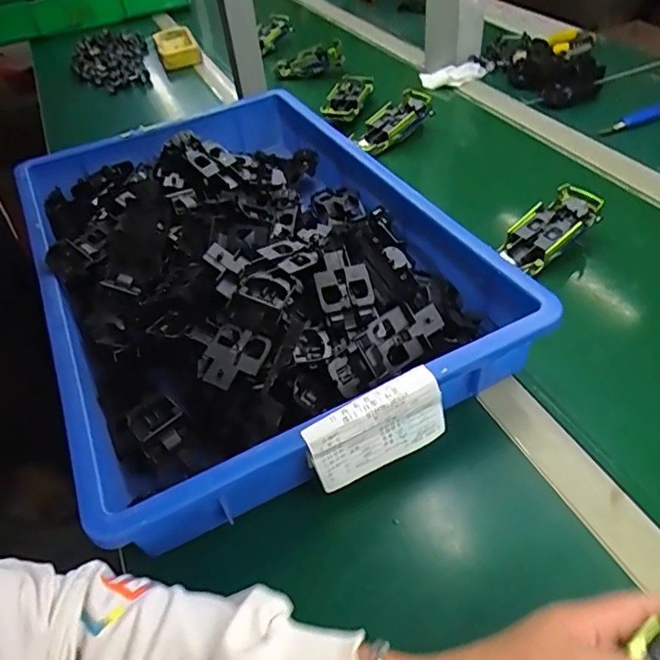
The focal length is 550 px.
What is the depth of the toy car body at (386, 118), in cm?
80.6
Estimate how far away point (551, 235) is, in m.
0.573
